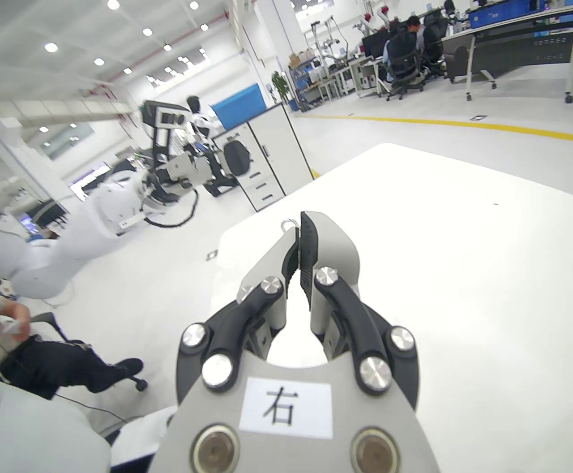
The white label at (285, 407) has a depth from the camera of five centimetres.
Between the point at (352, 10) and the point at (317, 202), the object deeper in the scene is the point at (352, 10).
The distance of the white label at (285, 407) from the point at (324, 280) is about four centimetres.
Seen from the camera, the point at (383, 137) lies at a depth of two hundred sixty-six centimetres.
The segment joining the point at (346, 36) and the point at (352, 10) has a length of sixty-two centimetres.
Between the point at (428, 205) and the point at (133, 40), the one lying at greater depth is the point at (133, 40).
